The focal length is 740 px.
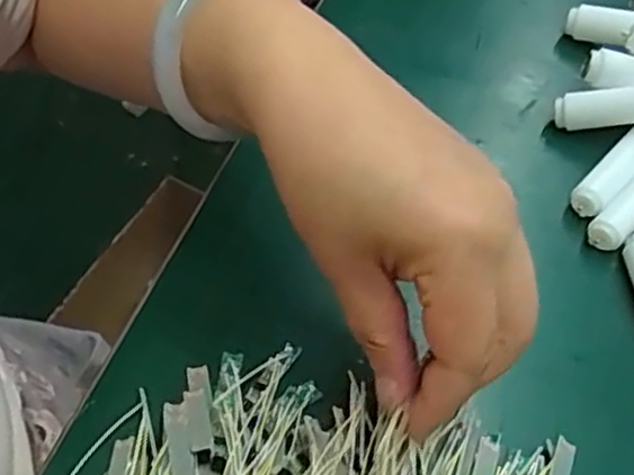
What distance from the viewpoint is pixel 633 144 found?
0.385 meters

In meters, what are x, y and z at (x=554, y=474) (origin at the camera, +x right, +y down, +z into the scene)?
(0.091, 0.091, 0.276)

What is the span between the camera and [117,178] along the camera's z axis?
1.394 m

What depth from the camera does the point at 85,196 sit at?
4.543 feet

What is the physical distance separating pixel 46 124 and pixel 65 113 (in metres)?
0.042

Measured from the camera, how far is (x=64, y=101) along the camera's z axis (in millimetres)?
1448

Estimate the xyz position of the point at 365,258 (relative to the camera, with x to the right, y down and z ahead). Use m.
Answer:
(0.015, 0.007, 0.230)

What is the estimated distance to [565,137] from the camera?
406 millimetres

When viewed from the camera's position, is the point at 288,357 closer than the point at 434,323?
No

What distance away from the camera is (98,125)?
142.4 cm

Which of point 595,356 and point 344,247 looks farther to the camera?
point 595,356

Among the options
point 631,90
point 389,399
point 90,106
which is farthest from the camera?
point 90,106

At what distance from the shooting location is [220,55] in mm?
263

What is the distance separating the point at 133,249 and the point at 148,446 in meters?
0.756

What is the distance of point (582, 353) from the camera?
0.335m

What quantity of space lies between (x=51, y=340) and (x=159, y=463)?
19.2 cm

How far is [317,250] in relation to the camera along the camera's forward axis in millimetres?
240

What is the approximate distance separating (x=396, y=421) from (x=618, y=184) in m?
0.190

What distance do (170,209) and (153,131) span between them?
1.500 ft

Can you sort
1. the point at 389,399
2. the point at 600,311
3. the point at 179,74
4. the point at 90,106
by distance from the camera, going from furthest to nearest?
the point at 90,106 → the point at 600,311 → the point at 179,74 → the point at 389,399

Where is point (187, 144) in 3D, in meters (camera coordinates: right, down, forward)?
(-0.240, -0.172, 1.393)

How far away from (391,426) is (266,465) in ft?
0.165
